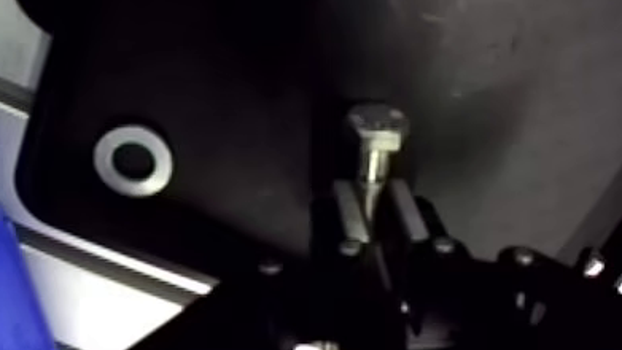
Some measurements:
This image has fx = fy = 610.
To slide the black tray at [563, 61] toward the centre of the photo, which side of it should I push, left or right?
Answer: right
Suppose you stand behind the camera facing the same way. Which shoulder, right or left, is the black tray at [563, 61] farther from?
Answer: left
